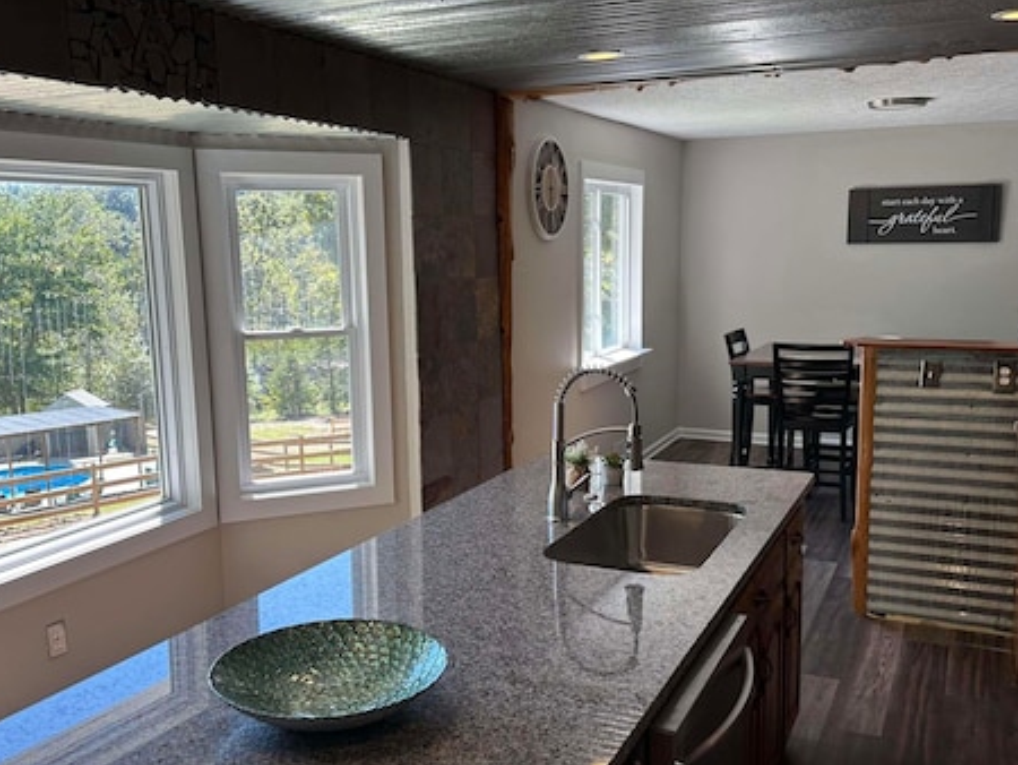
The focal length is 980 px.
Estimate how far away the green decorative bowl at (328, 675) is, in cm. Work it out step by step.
Endpoints: (210, 688), (449, 663)
Physical span ≈ 39.8 cm
Span in pixels = √((449 − 210)² + (688 − 663)²) = 240 px
Distance = focal length × physical span / span in pixels = 980 × 39.8 / 240 = 162.5 cm
